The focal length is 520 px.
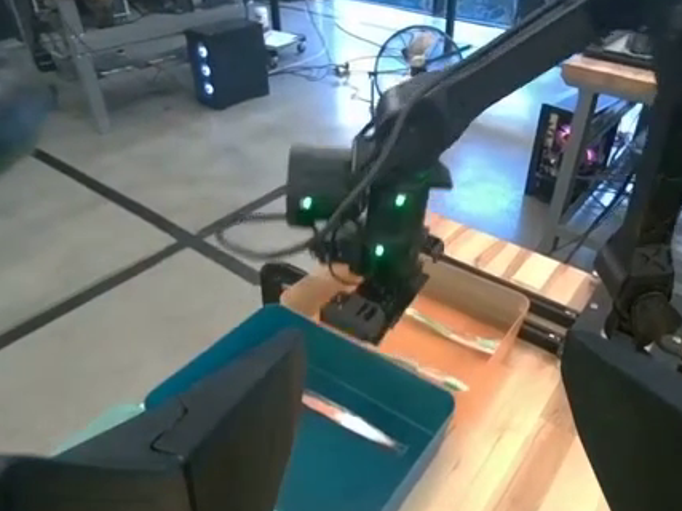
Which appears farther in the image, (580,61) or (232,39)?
(232,39)

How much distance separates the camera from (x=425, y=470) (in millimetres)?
496

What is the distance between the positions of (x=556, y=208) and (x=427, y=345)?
151.7cm

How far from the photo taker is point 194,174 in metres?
2.87

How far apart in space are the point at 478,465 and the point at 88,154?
3126 millimetres

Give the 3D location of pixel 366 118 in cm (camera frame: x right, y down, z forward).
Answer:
(18.0, -91.1, 346.8)

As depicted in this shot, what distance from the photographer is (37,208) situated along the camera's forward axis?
2640 mm

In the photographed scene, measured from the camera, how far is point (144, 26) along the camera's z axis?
333.3 cm

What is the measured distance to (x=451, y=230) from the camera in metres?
0.84

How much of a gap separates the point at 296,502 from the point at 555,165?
225.8cm

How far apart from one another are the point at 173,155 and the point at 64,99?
4.288ft

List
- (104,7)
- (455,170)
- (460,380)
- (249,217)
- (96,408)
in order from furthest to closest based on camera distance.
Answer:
(104,7)
(455,170)
(249,217)
(96,408)
(460,380)

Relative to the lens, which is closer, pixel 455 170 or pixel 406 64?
pixel 455 170

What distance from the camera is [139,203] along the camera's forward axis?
8.632 feet

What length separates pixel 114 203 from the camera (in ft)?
8.69

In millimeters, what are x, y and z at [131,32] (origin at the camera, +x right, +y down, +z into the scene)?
(-1258, -1355, 3294)

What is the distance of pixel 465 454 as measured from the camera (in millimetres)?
517

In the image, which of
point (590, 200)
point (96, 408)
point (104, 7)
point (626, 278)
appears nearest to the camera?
point (626, 278)

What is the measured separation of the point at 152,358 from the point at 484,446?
1.49 meters

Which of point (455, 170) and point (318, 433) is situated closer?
point (318, 433)

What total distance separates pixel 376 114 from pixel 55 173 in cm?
294.2

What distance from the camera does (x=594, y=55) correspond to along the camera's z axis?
169.8 centimetres

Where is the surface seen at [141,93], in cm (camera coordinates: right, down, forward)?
(-141.6, -116.3, 388.3)
